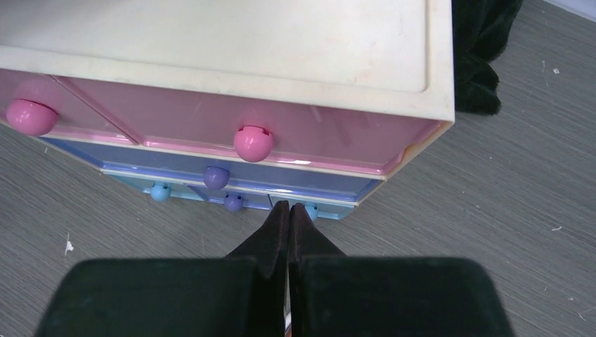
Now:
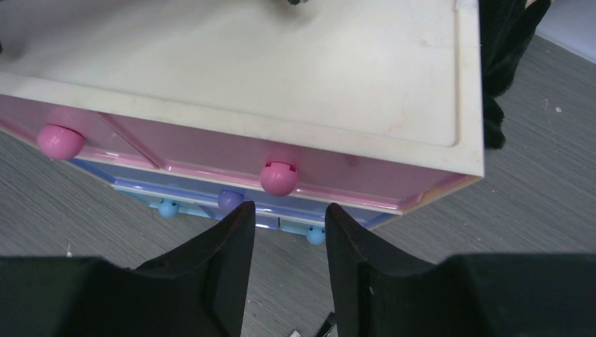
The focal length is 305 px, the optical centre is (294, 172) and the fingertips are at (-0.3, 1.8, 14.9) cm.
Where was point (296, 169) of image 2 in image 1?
[269, 132]
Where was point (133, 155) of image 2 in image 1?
[112, 132]
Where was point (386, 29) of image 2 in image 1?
out of view
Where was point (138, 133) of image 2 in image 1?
[107, 103]
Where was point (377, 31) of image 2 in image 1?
out of view
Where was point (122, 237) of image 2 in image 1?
[120, 224]
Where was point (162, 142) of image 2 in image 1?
[132, 111]
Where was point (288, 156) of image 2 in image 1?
[261, 119]
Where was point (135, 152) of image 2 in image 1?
[110, 126]
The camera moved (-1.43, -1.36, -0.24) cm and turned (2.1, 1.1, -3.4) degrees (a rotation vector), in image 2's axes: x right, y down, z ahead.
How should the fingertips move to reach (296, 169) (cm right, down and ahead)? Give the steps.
In image 1: (269, 132)
Lens distortion: small
Without the rotation = (269, 132) rotated by (-2.1, -1.1, 3.4) degrees = (265, 142)
Disparity in x = 265 - 296 = -31 px
Pixels from centre = 265 - 294 = -29 px
Depth = (focal length × move right - pixels from centre × move ahead) / disparity = (305 × (-1.43) - (-29) × (-0.24)) / (-31) = (-436.15 - 6.96) / (-31) = -443.11 / (-31) = 14.3 cm
Right of the camera = (x - centre x) × depth / focal length = (296 - 294) × 14.3 / 305 = 0.1 cm
Down from the camera = (y - centre y) × depth / focal length = (169 - 172) × 14.3 / 305 = -0.1 cm
From the fingertips = (right, down, depth) - fingertips = (0.1, -0.1, 14.3) - (-0.3, 1.8, 14.9) = (0.4, -1.9, -0.6) cm
Between the fingers? maybe
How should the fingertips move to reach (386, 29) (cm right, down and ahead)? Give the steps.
In image 1: out of view, so can't triangulate
Estimated depth ≈ 13.3 cm
Right of the camera = (x - centre x) × depth / focal length = (386 - 294) × 13.3 / 305 = 4.0 cm
Down from the camera = (y - centre y) × depth / focal length = (29 - 172) × 13.3 / 305 = -6.2 cm
From the fingertips = (right, down, depth) - fingertips = (4.0, -6.2, 13.3) - (-0.3, 1.8, 14.9) = (4.3, -8.0, -1.6) cm
Between the fingers? no
